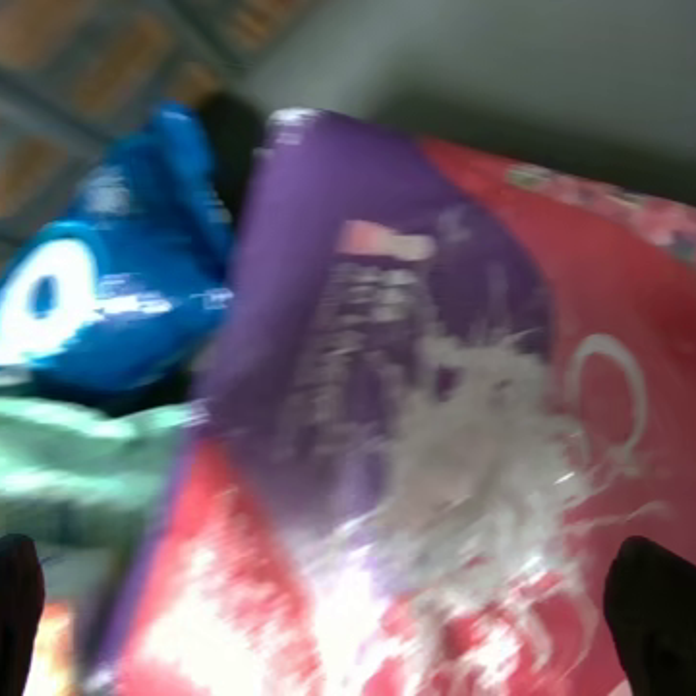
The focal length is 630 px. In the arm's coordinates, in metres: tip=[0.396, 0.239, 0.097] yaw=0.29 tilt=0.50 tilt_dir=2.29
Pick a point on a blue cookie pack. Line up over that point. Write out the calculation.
Blue cookie pack: at (107, 302)
Going straight down, the gripper lands at: (341, 528)
Gap right in the image ≈ -0.060 m
Gap up in the image ≈ 0.043 m
Image right, in the arm's axes = (cos(yaw), sin(yaw)) = (cos(0.29), sin(0.29)) = (0.958, 0.286)
Image up, in the arm's axes = (-sin(yaw), cos(yaw)) = (-0.286, 0.958)
Move = gap right · image right + gap up · image up = -0.060 · (0.958, 0.286) + 0.043 · (-0.286, 0.958) = (-0.070, 0.024) m
Goal = tip + move = (0.396, 0.239) + (-0.070, 0.024) = (0.326, 0.263) m
Distance to move = √((-0.070)² + 0.024²) = 0.074 m
Lined up before the move (within 0.02 m)? 0.074 ≥ 0.02, so no
